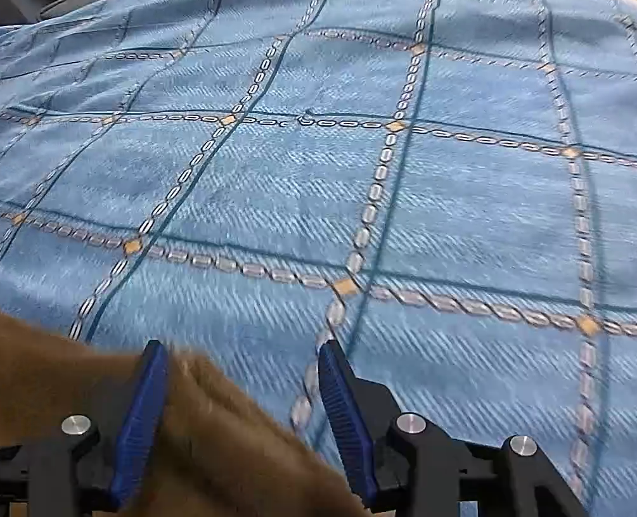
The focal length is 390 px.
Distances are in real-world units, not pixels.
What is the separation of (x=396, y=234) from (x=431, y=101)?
0.432 ft

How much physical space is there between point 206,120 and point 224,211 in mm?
105

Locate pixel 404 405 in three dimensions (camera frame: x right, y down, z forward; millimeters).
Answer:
(38, 62, 156)

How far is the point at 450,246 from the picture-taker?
19.9cm

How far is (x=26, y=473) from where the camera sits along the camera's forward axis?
0.053 meters

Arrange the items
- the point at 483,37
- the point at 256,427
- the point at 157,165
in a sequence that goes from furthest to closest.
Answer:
the point at 483,37
the point at 157,165
the point at 256,427

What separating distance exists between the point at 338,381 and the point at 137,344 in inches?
4.98

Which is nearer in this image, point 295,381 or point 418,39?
point 295,381

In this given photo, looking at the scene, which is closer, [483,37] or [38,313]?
[38,313]

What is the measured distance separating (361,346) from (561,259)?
123 millimetres

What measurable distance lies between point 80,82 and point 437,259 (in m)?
0.441

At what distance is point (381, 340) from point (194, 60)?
0.335 metres

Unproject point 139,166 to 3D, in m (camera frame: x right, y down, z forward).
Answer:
(-0.132, -0.070, 0.265)

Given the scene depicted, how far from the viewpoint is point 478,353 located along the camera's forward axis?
6.51 inches

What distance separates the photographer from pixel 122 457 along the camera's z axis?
0.063 metres

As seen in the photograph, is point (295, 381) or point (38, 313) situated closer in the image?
point (295, 381)

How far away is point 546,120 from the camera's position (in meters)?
0.248

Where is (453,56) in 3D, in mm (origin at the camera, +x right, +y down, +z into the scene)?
(131, -178, 307)

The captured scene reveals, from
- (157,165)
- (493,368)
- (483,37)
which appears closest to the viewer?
(493,368)

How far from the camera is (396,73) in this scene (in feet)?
0.979

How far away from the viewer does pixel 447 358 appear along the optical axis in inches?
6.54

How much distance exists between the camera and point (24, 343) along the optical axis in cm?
15.8

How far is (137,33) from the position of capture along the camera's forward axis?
0.411 metres
